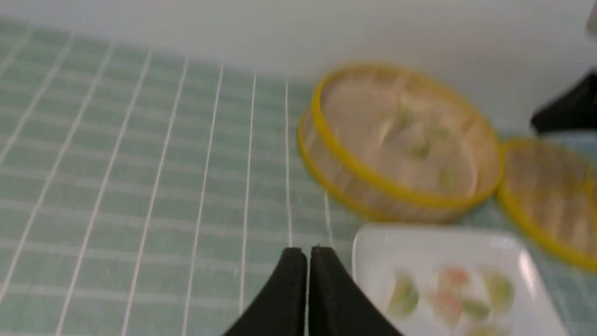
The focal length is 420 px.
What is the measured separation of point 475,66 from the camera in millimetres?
621

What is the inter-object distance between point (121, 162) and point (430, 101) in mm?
441

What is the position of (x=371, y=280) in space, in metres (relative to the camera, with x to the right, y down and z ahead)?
(0.074, 0.113, 0.444)

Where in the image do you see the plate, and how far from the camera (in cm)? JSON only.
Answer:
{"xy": [373, 252], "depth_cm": 46.2}

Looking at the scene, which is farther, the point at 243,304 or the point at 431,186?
the point at 431,186

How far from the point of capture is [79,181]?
1.385ft

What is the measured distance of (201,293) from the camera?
0.39m

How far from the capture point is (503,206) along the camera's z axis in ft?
1.97

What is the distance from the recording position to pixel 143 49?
577mm

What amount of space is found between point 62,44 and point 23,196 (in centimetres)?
24.4

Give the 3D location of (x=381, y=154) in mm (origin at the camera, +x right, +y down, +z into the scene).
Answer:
(107, -25, 560)

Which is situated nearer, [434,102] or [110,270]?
[110,270]

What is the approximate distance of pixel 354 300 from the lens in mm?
86

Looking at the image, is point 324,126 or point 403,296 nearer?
point 403,296

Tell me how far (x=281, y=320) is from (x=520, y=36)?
62.8 cm

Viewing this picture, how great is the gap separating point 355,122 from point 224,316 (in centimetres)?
32.3

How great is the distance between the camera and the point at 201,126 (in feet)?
1.73

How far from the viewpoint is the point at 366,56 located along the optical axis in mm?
598
